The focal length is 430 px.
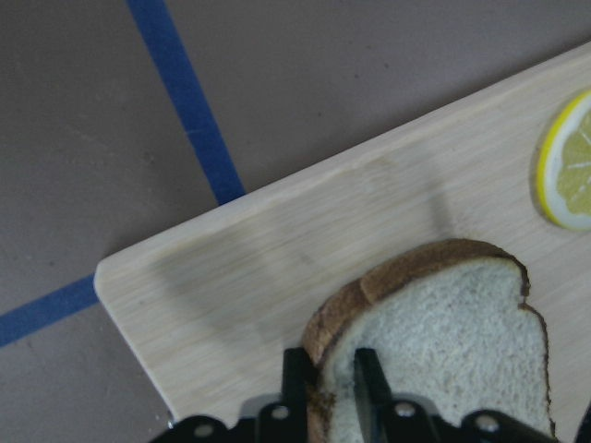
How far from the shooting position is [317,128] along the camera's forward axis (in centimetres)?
14.7

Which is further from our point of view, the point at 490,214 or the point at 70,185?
the point at 490,214

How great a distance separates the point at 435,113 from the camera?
15.4 cm

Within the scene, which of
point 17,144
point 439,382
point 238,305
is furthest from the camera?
point 439,382

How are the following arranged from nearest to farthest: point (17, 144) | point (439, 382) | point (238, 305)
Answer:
point (17, 144), point (238, 305), point (439, 382)

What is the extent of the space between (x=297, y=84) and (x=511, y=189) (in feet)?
0.30

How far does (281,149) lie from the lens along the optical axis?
14.5 cm

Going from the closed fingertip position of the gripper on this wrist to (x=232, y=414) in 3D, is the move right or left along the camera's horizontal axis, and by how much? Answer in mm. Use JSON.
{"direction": "left", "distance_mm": 35}

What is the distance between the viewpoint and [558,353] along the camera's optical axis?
0.20 meters

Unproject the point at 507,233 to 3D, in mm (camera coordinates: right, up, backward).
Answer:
(82, -6, -169)

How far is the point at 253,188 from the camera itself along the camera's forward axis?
0.15 metres

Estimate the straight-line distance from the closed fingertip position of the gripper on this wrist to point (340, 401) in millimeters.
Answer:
12

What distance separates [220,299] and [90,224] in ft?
0.15

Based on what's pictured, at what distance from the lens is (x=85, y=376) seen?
5.76 inches

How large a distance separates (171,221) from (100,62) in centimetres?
5.1

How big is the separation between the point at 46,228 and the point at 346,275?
0.320ft

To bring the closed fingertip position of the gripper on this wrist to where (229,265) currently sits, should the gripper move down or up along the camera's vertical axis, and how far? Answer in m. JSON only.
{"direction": "up", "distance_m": 0.045}

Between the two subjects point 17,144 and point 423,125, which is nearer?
point 17,144

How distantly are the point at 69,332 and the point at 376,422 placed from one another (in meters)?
0.10

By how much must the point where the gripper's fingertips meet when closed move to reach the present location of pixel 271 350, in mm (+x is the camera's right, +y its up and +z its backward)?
(-21, 14, 9)

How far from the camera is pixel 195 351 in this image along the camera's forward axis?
141mm

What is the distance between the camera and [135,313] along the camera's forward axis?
0.430 ft

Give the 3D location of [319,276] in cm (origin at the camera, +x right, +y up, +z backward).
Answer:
(0.6, -2.0, -14.8)

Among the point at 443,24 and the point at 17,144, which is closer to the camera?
the point at 17,144

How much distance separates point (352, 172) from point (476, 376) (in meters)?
0.10

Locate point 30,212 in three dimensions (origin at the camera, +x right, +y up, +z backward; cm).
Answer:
(-8.0, 0.2, -12.6)

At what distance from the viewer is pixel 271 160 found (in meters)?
0.14
